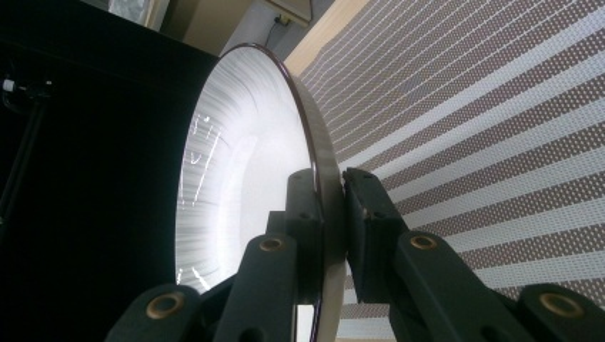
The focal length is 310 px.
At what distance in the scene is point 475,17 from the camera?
0.21m

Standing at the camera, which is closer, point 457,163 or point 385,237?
point 385,237

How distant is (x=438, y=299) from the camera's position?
51mm

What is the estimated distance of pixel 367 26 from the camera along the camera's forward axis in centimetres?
30.9

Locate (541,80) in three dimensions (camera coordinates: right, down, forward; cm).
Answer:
(13.6, -5.1, 17.5)

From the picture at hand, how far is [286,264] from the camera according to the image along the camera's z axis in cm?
6.3

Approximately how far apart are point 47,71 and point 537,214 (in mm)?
1596

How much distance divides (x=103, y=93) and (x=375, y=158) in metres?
1.42

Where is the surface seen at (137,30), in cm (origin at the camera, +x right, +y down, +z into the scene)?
(-70.2, -60.0, 131.6)

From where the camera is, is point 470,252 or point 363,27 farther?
point 363,27

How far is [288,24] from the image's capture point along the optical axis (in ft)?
5.73

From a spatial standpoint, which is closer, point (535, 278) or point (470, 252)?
point (535, 278)

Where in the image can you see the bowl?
[236, 177]

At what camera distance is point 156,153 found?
4.635 ft

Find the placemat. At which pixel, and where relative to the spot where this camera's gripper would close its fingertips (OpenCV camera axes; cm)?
(500, 143), offset (11.1, -2.3, 7.5)

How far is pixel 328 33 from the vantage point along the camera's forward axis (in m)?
0.36

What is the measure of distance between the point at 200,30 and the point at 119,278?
126.9cm

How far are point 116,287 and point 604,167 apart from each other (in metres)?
1.54

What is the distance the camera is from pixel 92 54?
4.155 feet
